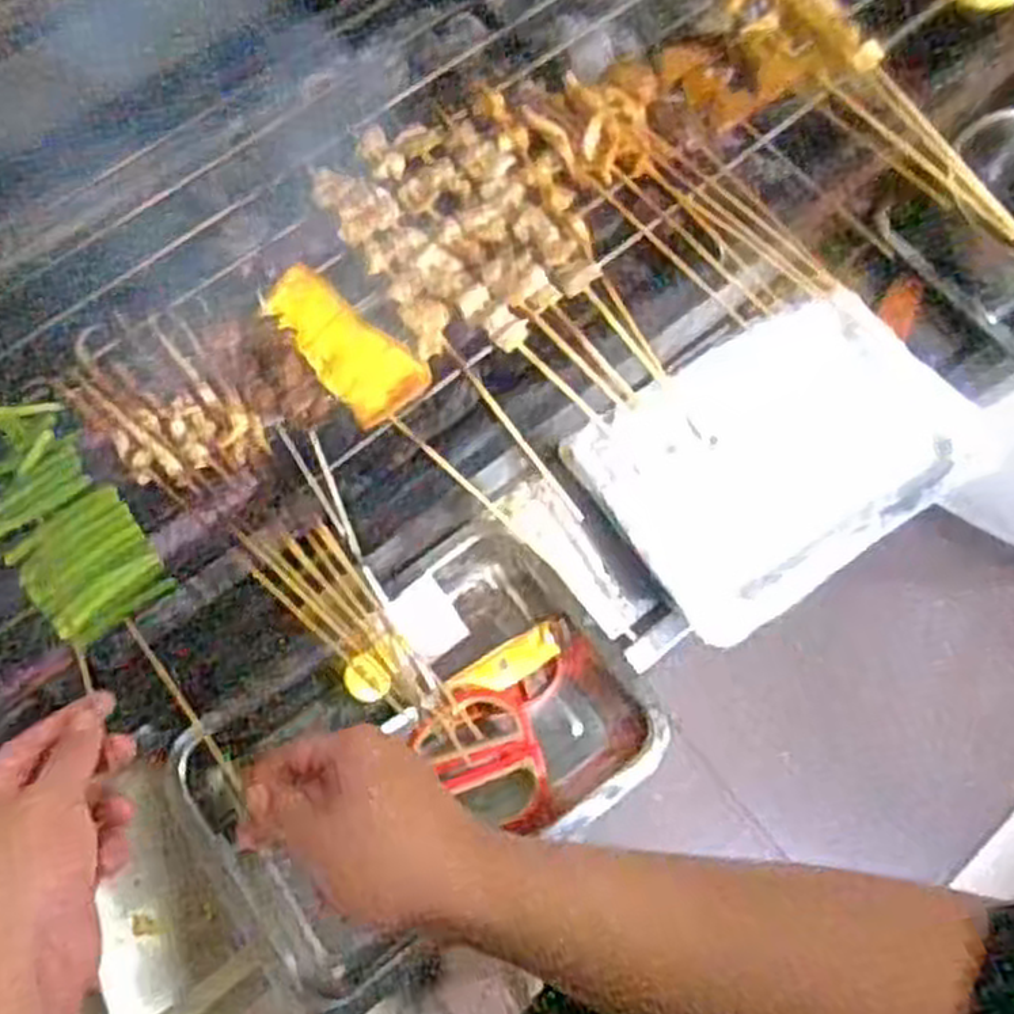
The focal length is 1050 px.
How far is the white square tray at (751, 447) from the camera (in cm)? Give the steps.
Edge pixels: (638, 557), (915, 355)
Actual size ≈ 27.6 cm
Size in pixels = √((915 − 638)² + (557 − 355)²) = 343 px
Distance from the camera = focal length × actual size ÷ size in pixels = 1050 × 27.6 ÷ 343 = 84.5 cm
